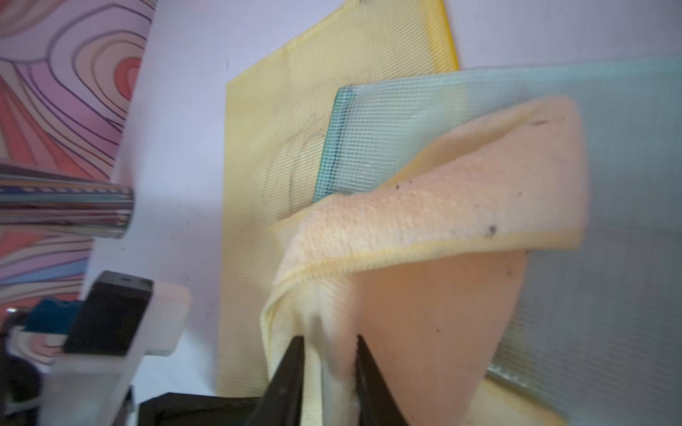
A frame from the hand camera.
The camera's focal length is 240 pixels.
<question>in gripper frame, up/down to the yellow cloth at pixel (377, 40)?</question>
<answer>Up by 11.8 centimeters</answer>
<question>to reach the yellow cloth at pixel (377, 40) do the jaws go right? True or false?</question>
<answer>True</answer>
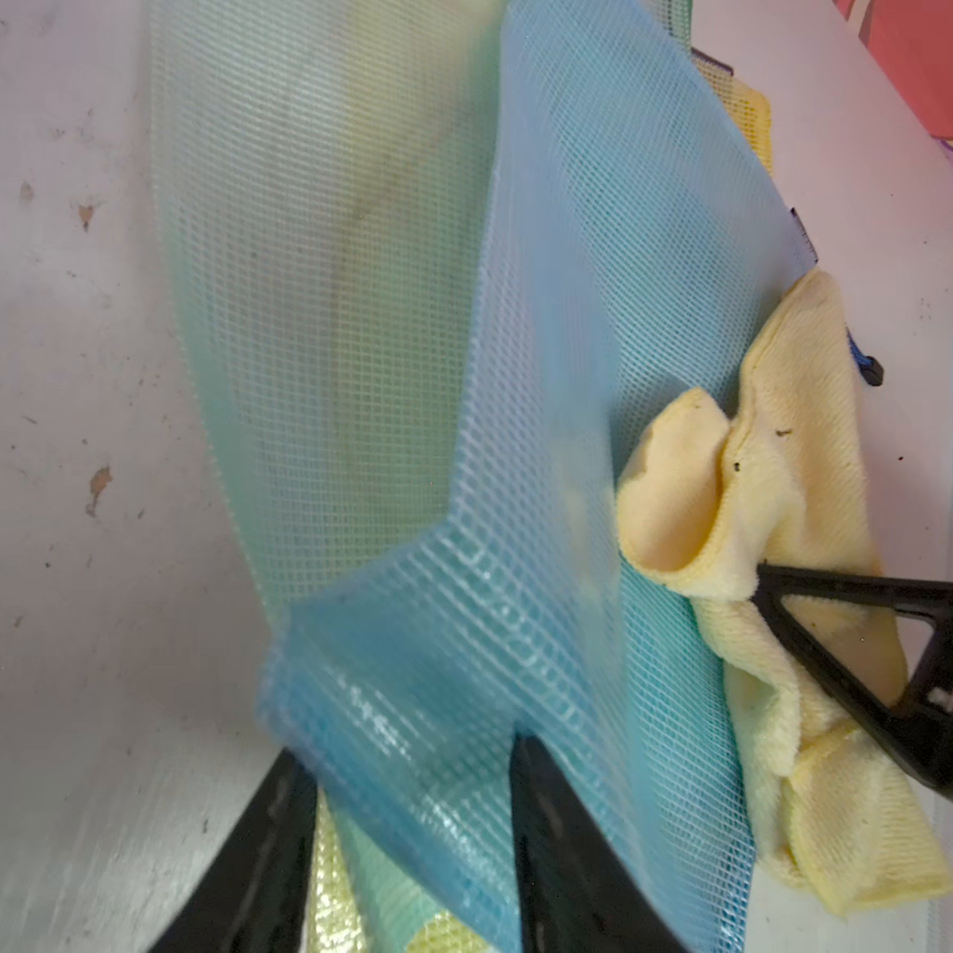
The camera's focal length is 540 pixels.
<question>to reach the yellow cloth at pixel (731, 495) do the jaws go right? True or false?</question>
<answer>True</answer>
